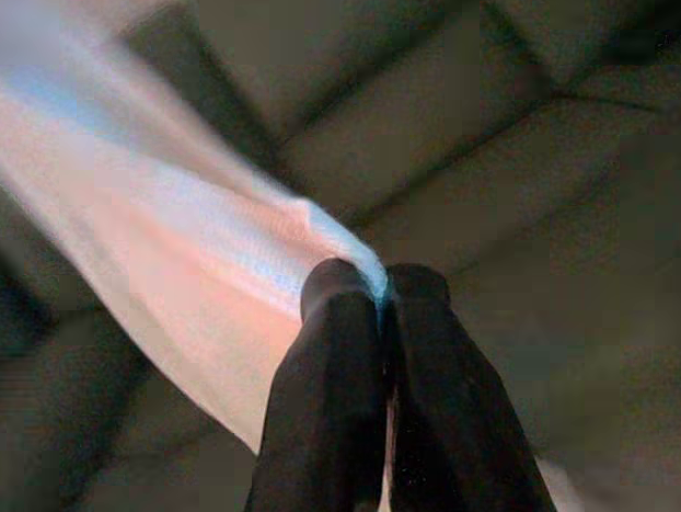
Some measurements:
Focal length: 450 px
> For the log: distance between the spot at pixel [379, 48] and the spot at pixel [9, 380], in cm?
95.7
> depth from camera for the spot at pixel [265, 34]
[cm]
82.5
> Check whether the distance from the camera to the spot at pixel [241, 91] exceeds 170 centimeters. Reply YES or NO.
NO
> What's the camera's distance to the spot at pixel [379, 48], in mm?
870
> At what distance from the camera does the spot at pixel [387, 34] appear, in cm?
86.1
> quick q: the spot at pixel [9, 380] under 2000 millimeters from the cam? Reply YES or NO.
YES
